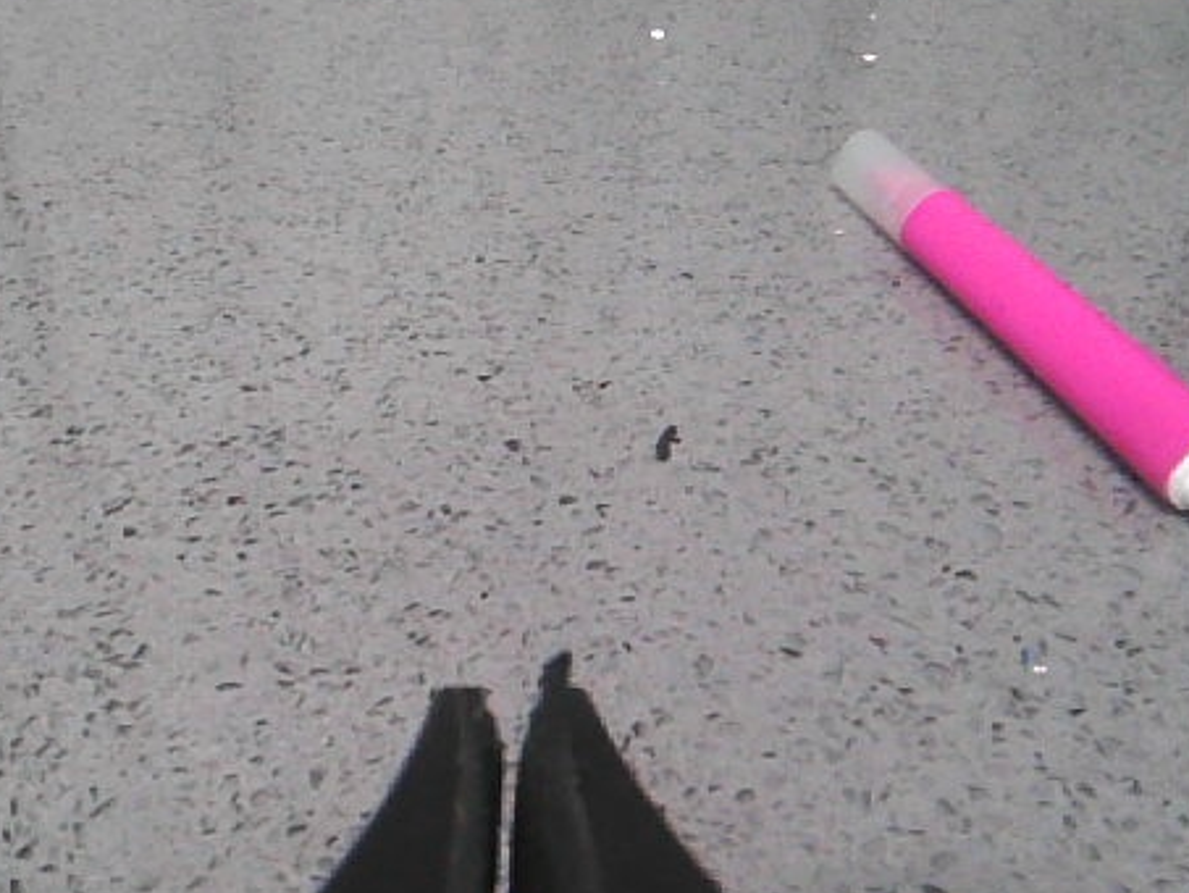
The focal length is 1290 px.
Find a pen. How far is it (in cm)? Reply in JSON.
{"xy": [1171, 432], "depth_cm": 20.9}
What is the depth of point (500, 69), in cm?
39.3
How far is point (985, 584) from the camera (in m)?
0.200
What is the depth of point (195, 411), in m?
0.244
